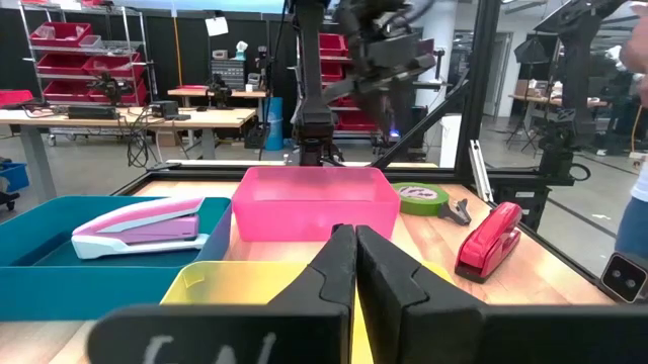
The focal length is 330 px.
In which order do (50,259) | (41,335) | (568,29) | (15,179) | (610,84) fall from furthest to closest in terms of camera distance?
(610,84) > (15,179) > (568,29) > (50,259) > (41,335)

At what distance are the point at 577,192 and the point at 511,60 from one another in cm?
237.3

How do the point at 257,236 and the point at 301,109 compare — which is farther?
the point at 301,109

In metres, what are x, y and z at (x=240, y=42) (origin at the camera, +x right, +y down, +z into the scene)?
(-1.167, -1.928, 4.414)

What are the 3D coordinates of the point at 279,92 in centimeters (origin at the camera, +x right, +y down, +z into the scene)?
(-64.5, -128.2, 452.3)

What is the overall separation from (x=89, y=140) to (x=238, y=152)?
7.478ft

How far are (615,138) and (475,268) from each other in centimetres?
552.0

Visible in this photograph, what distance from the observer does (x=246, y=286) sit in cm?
31.6

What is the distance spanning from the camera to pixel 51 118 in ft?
6.171

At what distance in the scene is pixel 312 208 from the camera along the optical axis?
47.1 cm

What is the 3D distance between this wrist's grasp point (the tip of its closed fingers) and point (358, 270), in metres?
0.021

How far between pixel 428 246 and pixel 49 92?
4.612 meters

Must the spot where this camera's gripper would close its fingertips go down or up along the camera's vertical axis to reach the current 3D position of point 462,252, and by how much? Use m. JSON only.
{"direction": "down", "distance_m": 0.067}

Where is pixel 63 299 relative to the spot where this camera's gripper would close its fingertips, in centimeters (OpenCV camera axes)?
(-27.0, 9.4, 21.0)

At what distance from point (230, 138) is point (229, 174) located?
9.416 ft

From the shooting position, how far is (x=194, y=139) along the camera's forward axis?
3.471m

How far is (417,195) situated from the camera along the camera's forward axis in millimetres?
647

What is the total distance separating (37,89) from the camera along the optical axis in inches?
142.61

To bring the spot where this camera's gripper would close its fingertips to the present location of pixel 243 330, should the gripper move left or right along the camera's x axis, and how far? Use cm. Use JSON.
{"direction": "left", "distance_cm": 1.9}

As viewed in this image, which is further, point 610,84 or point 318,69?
point 610,84

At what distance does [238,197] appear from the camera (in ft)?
1.613

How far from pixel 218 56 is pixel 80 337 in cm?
473.3

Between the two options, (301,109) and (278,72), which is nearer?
(301,109)

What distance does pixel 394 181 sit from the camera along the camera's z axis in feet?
2.574

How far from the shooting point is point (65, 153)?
146.84 inches

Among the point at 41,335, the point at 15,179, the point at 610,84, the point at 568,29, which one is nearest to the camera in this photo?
the point at 41,335

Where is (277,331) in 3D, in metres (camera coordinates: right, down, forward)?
(-0.005, 0.016, 0.035)
